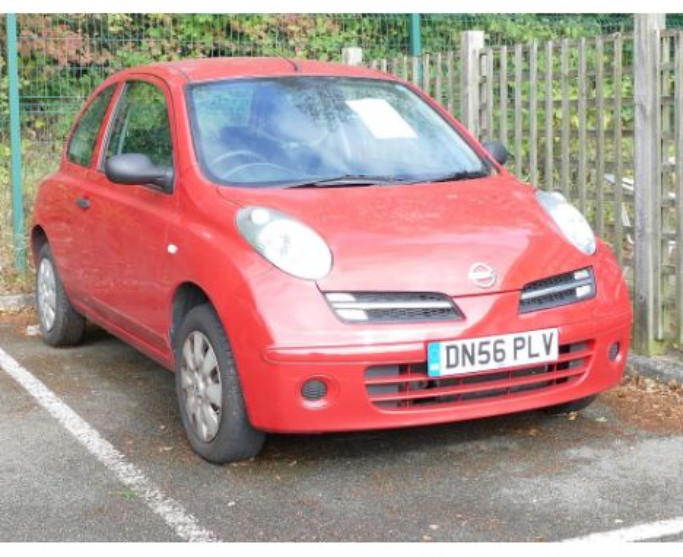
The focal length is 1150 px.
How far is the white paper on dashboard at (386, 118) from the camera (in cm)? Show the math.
Endpoints: (346, 101), (417, 137)
Real span: about 37.6 cm
Apparent span = sqrt((417 - 346)^2 + (137 - 101)^2) = 80 px
Depth = focal length * real span / apparent span = 1150 * 37.6 / 80 = 540.5 cm
